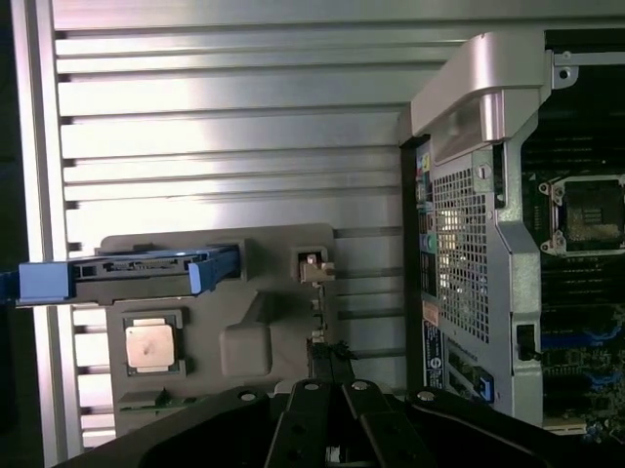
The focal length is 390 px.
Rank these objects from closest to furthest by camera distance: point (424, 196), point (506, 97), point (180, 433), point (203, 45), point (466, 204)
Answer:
point (180, 433), point (506, 97), point (466, 204), point (424, 196), point (203, 45)

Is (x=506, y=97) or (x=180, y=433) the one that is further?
(x=506, y=97)

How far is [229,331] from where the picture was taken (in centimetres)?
22.8

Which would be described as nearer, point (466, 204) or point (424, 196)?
point (466, 204)

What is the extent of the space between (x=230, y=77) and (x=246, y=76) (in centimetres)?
1.5

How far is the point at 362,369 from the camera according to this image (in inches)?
14.86

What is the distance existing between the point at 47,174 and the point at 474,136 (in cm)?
37.5

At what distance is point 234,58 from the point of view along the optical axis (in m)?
0.365

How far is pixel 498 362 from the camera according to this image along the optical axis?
0.729ft

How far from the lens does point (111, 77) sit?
364 millimetres

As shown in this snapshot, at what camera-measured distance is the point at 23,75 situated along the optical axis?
36.2cm

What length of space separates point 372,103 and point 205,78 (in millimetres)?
162

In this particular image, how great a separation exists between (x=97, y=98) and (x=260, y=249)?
212 mm

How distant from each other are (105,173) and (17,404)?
4.053 ft

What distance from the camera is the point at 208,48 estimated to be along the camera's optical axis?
1.196 ft

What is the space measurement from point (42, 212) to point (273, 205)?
0.221 meters

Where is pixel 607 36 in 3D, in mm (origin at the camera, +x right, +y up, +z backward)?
(158, 108, -204)

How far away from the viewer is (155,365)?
13.72 inches

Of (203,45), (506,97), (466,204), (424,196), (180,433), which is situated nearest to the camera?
(180,433)

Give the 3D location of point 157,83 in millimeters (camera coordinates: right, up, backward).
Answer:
(-147, 148, -364)

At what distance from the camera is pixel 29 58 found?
1.188 ft

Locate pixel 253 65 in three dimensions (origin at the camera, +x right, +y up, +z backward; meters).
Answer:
(-0.056, 0.165, -0.366)
